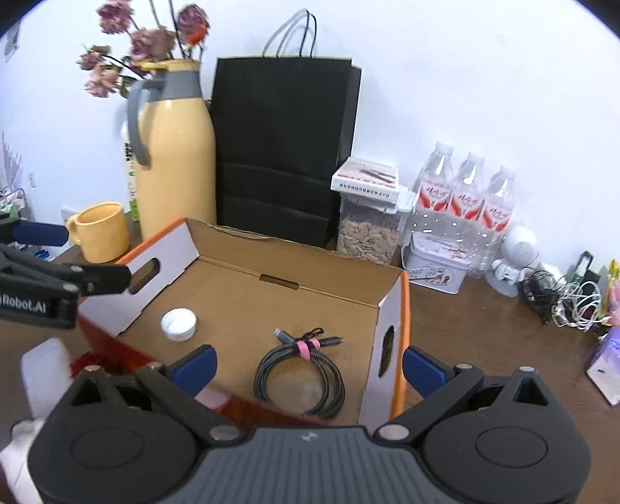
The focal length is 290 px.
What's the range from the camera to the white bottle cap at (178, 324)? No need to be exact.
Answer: 30 cm or so.
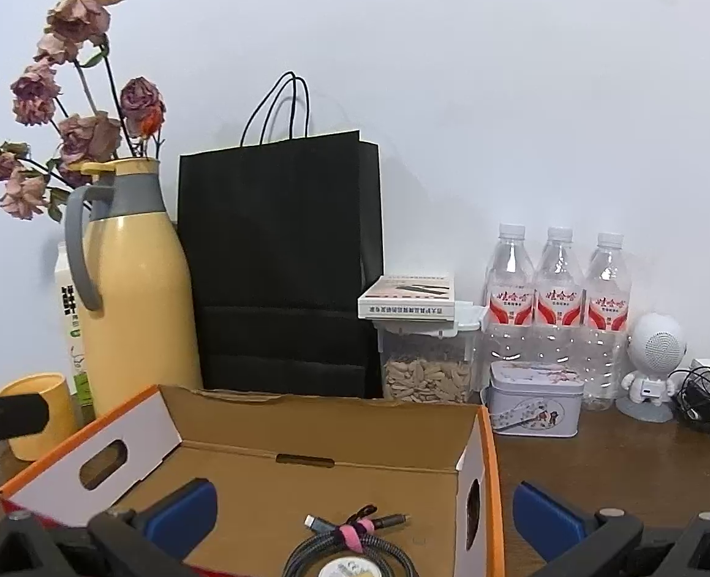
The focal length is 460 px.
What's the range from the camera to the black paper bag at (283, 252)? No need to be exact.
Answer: 52 cm or so.
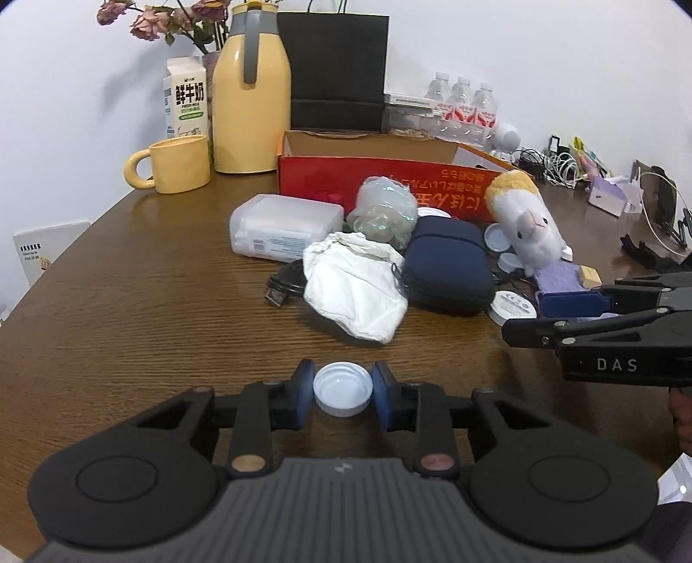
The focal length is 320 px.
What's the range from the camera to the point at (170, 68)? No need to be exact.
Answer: 43 cm or so.
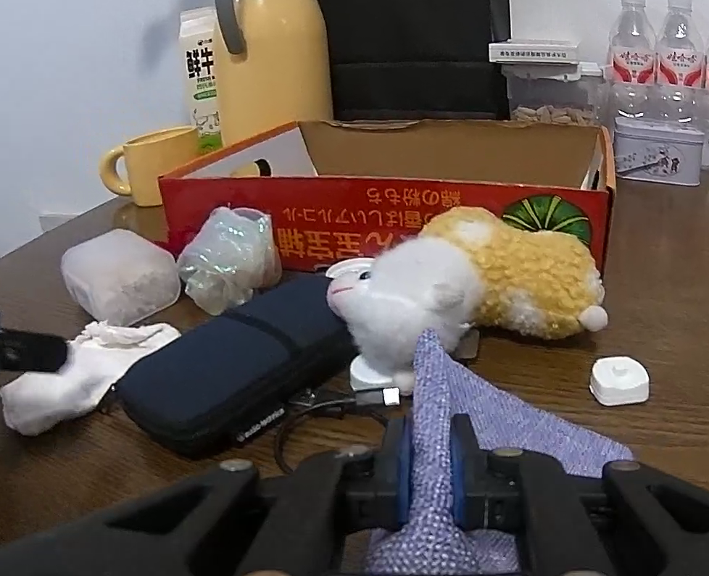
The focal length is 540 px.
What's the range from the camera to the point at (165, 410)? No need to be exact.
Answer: 21 cm or so.
